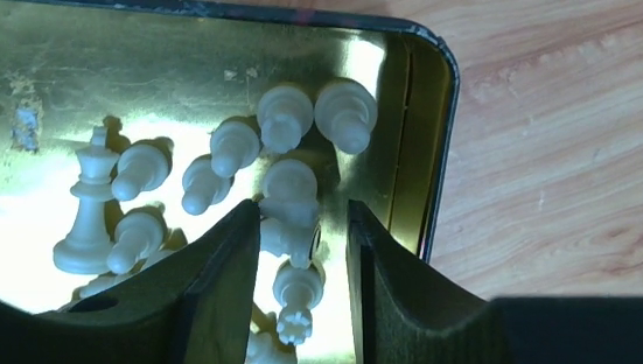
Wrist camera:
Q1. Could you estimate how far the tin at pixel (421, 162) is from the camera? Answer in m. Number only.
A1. 0.156

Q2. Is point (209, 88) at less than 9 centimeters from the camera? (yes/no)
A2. No

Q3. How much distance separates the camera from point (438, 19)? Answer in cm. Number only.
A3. 15.6

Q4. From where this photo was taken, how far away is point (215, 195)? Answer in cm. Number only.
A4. 15.5

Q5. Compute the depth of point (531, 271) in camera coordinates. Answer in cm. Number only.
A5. 18.6

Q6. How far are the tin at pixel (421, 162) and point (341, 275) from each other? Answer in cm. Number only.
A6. 5.1

